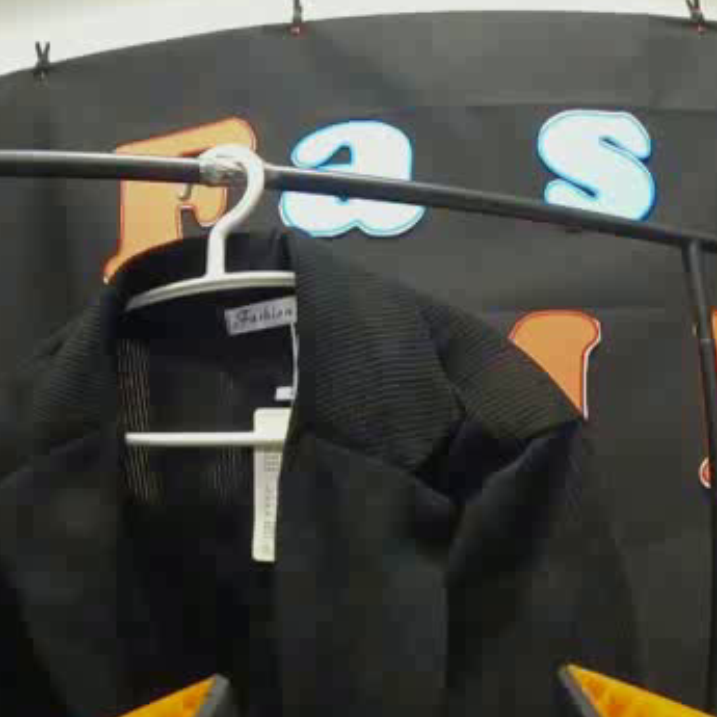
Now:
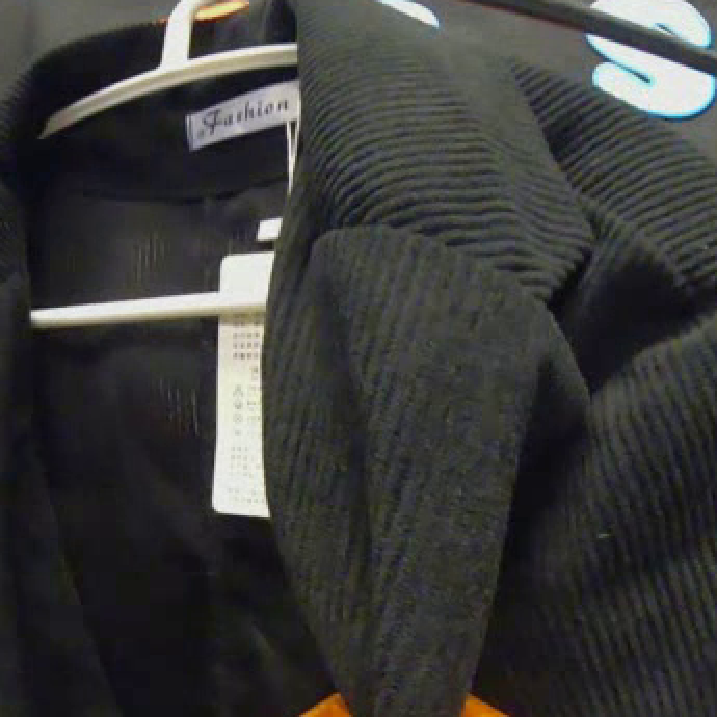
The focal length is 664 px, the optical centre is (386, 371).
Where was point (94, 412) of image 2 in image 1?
[167, 497]
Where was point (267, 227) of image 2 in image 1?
[280, 392]
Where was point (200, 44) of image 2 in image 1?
[232, 258]
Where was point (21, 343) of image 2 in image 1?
[122, 456]
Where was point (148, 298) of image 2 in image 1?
[206, 431]
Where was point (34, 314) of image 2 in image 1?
[128, 437]
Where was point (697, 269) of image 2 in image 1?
[512, 434]
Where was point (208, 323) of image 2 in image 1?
[247, 449]
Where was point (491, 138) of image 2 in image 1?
[404, 357]
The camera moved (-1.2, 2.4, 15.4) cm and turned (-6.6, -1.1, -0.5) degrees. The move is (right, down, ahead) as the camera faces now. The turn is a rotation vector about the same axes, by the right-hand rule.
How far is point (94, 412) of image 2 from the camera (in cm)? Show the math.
Match in image 1: (167, 497)
Lens distortion: too large to triangulate
Estimated depth ≈ 23.9 cm
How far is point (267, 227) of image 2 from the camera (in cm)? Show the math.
Match in image 1: (280, 392)
Lens distortion: too large to triangulate
Estimated depth ≈ 22.3 cm
